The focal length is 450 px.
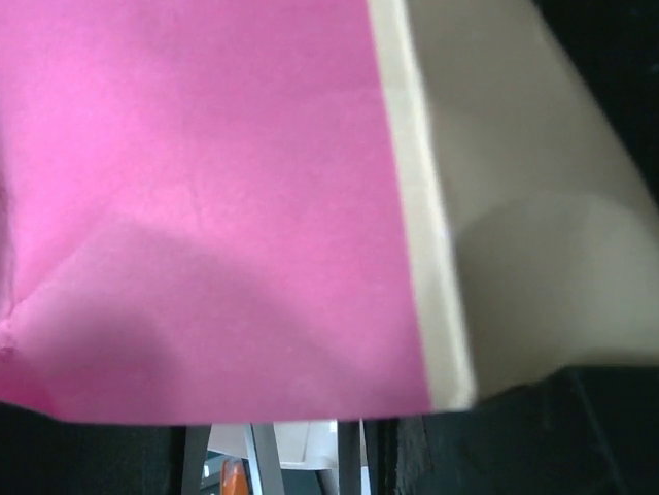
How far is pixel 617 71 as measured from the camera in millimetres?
84

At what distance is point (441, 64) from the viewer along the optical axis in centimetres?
5.7

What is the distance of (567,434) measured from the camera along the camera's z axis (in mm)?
39

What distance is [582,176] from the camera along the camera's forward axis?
0.182ft

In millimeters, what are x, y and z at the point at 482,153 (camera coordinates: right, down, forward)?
(19, -12, 56)

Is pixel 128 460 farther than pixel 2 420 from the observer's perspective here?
Yes

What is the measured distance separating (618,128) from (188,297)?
8.5cm

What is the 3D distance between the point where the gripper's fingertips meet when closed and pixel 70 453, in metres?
0.099

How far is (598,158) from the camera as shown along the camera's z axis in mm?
57

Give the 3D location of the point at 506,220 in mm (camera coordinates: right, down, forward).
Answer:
(21, -3, 54)

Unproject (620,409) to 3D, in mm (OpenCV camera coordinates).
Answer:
(22, 12, 33)

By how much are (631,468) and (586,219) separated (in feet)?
0.100

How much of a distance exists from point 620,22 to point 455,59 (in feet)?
0.146

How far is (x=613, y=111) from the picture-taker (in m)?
0.088

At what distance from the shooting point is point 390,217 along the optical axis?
0.185 feet

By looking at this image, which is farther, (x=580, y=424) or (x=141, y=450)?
(x=141, y=450)

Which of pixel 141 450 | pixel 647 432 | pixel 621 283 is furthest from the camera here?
pixel 141 450

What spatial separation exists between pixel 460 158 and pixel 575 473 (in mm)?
35

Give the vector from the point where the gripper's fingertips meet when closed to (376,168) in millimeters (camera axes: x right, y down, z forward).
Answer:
(19, -29, -92)

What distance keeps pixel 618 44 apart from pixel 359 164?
0.060m

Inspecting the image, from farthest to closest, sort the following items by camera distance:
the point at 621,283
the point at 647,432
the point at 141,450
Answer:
the point at 141,450
the point at 621,283
the point at 647,432

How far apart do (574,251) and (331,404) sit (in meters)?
0.035

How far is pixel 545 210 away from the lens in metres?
0.054

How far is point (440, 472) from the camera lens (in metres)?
0.065

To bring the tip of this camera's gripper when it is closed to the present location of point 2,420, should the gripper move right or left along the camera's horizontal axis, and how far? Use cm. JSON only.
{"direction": "left", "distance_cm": 1.9}

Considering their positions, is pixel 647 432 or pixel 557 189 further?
pixel 557 189
